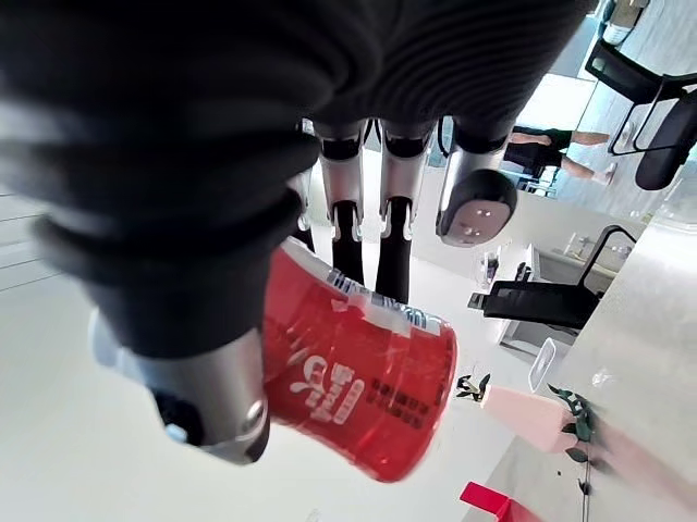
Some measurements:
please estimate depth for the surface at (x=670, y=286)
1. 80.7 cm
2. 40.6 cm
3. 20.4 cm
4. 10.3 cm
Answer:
2
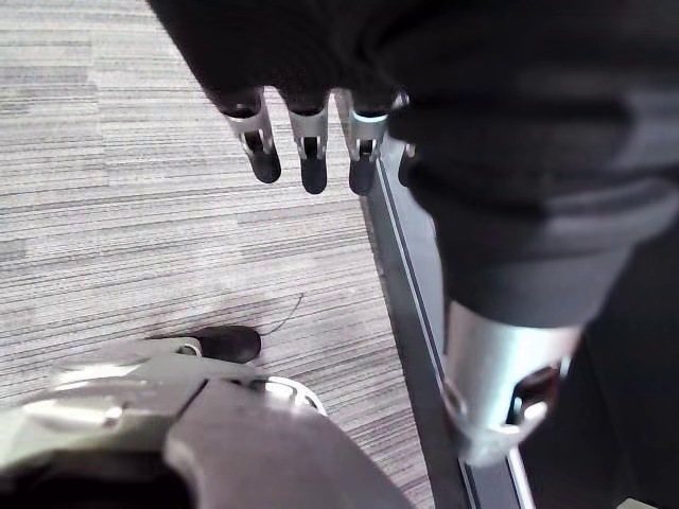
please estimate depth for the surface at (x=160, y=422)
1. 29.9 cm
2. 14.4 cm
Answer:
2
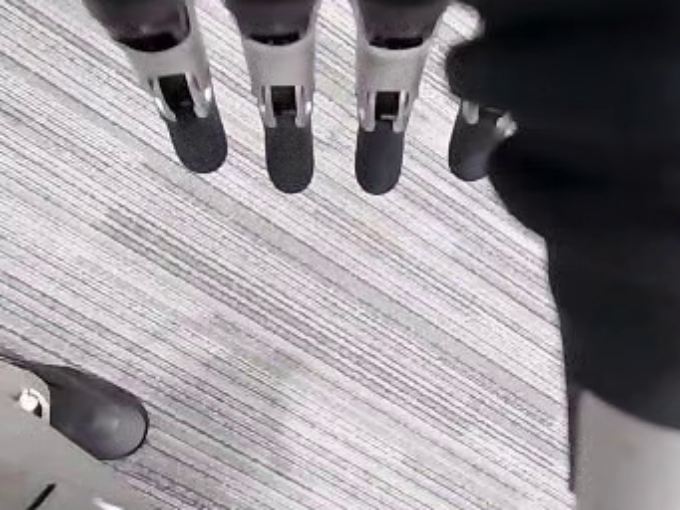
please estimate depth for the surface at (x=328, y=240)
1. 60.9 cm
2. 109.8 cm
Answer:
1
